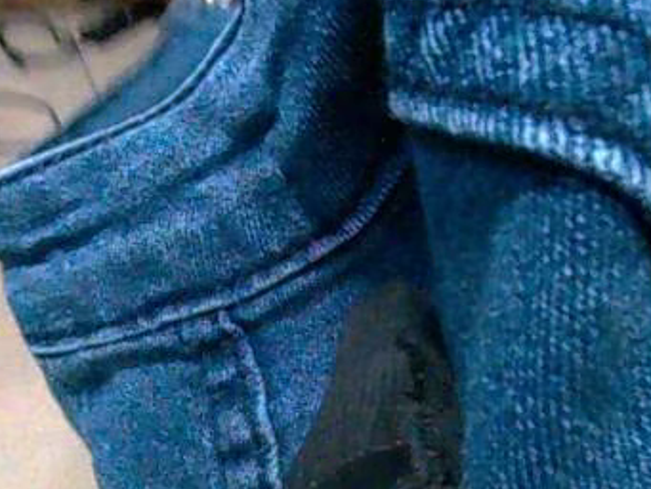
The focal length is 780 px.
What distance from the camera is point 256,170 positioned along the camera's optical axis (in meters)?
0.104

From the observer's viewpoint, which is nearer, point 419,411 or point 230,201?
point 419,411

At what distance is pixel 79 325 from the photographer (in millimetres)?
114

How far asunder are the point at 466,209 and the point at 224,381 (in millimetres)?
56

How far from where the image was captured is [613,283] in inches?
2.21

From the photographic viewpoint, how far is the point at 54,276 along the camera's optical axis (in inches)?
4.43

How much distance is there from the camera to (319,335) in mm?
105

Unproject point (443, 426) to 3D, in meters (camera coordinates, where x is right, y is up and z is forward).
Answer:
(0.010, -0.015, 0.061)

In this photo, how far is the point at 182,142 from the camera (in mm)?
107

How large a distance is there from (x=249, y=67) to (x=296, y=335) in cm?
3.6

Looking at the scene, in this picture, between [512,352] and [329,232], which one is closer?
[512,352]

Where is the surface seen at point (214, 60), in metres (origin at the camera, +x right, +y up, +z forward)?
(-0.014, 0.024, 0.105)

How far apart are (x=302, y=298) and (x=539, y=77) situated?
0.180 feet

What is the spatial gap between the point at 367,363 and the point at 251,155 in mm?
42

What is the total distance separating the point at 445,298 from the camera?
0.222 ft

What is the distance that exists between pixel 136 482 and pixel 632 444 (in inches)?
3.15

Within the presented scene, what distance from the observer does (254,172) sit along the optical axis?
104 millimetres

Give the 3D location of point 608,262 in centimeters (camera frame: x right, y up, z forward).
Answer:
(2.1, -0.1, 5.6)

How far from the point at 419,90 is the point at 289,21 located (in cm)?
3.4

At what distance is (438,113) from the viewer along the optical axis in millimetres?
65

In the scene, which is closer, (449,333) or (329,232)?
(449,333)
